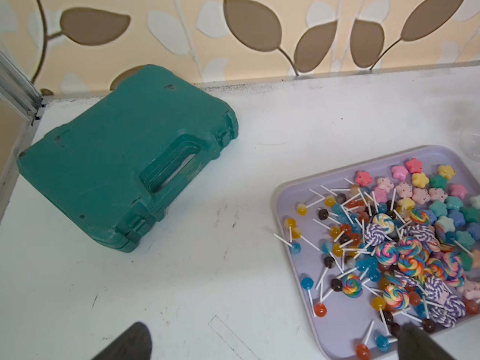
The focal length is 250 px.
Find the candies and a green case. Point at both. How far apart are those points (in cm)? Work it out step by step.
Candies: pixel (404, 251), depth ≈ 30.5 cm
Green case: pixel (128, 158), depth ≈ 32.4 cm
Offset in the image plane ≈ 36.6 cm
Depth offset = 32.4 − 30.5 = 1.9 cm
Straight-line distance = √(offset in the image plane² + depth offset²) = √(36.6² + 1.9²) = 36.6 cm
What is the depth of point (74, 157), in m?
0.321
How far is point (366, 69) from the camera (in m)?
0.532
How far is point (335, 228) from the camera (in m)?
0.336
